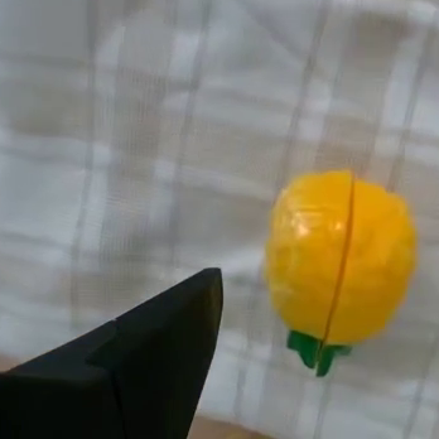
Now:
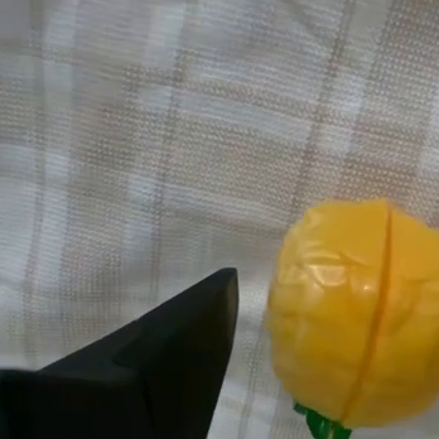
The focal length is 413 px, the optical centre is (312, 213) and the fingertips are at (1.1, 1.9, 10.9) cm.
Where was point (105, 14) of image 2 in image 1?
[140, 40]
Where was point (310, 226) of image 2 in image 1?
[296, 188]
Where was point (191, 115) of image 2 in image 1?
[202, 114]
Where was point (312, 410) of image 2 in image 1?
[303, 334]
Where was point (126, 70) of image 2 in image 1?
[155, 81]
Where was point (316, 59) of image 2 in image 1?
[294, 71]
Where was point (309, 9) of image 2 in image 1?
[288, 34]
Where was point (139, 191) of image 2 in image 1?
[162, 172]
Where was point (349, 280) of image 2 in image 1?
[325, 221]
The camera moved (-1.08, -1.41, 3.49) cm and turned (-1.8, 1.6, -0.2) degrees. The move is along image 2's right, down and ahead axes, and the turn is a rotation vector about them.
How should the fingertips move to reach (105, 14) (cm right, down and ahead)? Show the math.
In image 1: (140, 40)
Lens distortion: small, but there's too little parallax to triangulate reliably
Depth by eye ≈ 10.3 cm
Right of the camera = (x − centre x) × depth / focal length = (105 − 312) × 10.3 / 413 = -5.2 cm
Down from the camera = (y − centre y) × depth / focal length = (14 − 213) × 10.3 / 413 = -5.0 cm
From the fingertips = (right, down, depth) − fingertips = (-5.2, -5.0, 10.3) − (1.1, 1.9, 10.9) = (-6.3, -6.9, -0.6) cm
Is that point where the fingertips would close? no
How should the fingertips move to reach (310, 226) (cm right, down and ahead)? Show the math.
In image 1: (296, 188)
Lens distortion: small
With the camera's turn undone = (296, 188) rotated by (1.8, -1.6, 0.2) degrees = (284, 175)
Disparity in y = 175 − 226 = -51 px
Pixels from centre = 175 − 213 = -38 px
Depth = (focal length × move down − pixels from centre × move ahead) / disparity = (413 × (-1.41) − (-38) × 3.49) / (-51) = (-582.33 − (-132.62)) / (-51) = -449.71 / (-51) = 8.8 cm
Right of the camera = (x − centre x) × depth / focal length = (310 − 312) × 8.8 / 413 = 0.0 cm
Down from the camera = (y − centre y) × depth / focal length = (226 − 213) × 8.8 / 413 = 0.3 cm
From the fingertips = (right, down, depth) − fingertips = (0.0, 0.3, 8.8) − (1.1, 1.9, 10.9) = (-1.1, -1.6, -2.1) cm
Is that point where the fingertips would close? no
